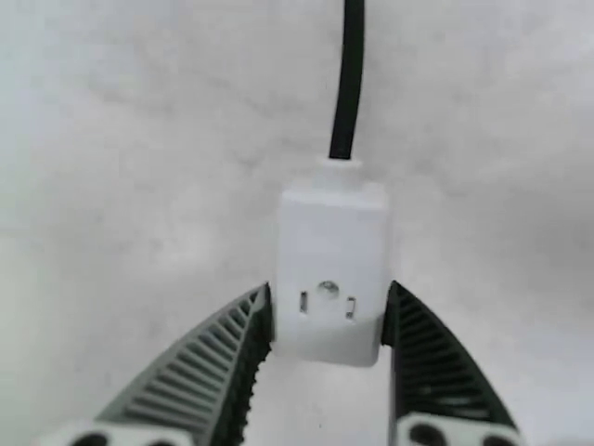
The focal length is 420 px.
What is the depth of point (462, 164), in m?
0.141
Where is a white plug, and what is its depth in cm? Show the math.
Pixel: (332, 279)
Endpoints: (326, 361), (340, 160)
Size in the image = √((340 - 326)² + (361 - 160)²) = 201 px
Actual size ≈ 5.6 cm
Distance = focal length · actual size / size in the image = 420 · 5.6 / 201 = 11.7 cm
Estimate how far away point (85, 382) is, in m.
0.185
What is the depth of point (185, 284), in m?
0.165
